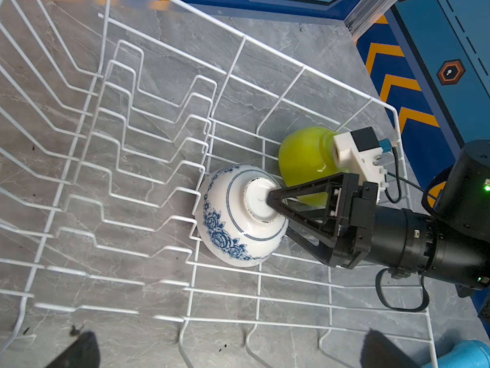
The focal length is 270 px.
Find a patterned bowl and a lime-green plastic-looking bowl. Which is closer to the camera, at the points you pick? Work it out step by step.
Patterned bowl: at (240, 226), depth ~ 27.6 cm
Lime-green plastic-looking bowl: at (305, 157), depth ~ 35.2 cm
Compare the depths: 27.6 < 35.2
Closer: patterned bowl
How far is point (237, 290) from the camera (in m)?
0.334
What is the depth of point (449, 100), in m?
0.552
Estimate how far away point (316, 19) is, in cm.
61.1
